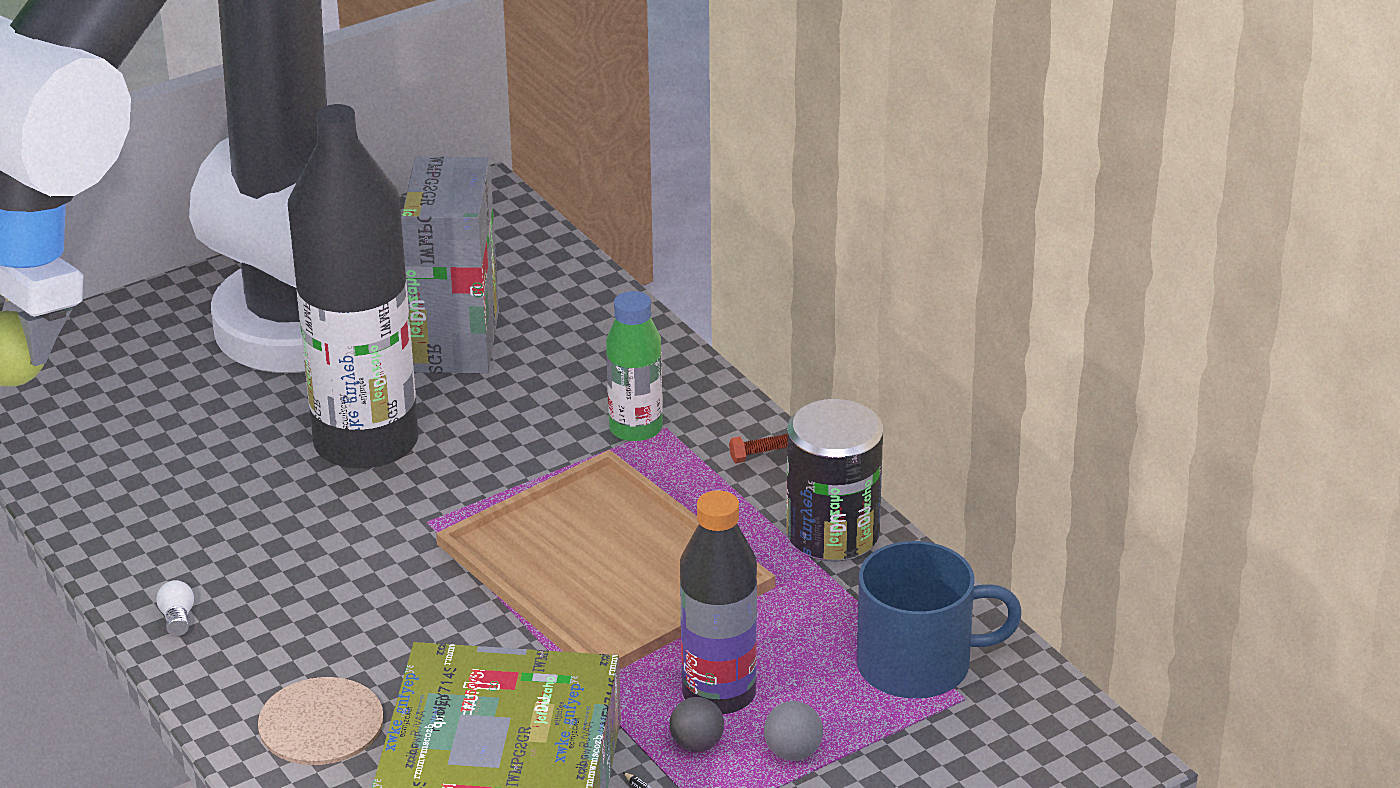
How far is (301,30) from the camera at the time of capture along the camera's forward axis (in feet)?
7.833

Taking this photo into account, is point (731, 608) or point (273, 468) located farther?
point (273, 468)

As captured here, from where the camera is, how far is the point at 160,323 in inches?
102.16

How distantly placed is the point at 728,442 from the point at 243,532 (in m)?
0.406

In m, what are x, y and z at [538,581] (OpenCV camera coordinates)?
(-0.126, 0.146, 2.292)

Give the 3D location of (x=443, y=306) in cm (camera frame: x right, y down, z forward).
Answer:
(-21.7, -7.4, 248.8)

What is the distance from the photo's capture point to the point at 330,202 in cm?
228.2

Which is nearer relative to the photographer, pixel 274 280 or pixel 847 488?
pixel 847 488

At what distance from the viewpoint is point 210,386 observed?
8.256ft

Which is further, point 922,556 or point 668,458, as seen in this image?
point 668,458

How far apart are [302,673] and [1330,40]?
890 mm

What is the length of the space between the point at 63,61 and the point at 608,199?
149.9 centimetres

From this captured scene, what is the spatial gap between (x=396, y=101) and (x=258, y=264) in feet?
0.947

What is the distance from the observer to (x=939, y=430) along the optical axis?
2773mm

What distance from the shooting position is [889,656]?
85.24 inches

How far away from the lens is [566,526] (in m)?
2.348

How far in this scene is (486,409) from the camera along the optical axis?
2.486 metres
